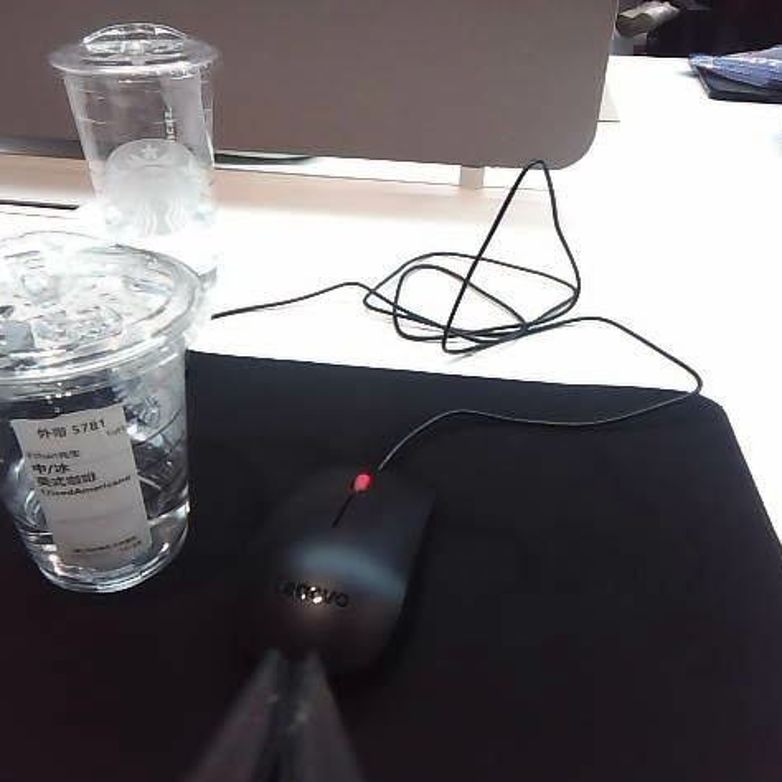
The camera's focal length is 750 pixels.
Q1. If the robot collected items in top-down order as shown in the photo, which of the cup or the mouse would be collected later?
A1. the mouse

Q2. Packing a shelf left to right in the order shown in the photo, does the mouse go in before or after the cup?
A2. after

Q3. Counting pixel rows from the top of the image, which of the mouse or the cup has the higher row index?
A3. the mouse

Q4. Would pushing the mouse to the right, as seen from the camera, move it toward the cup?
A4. no

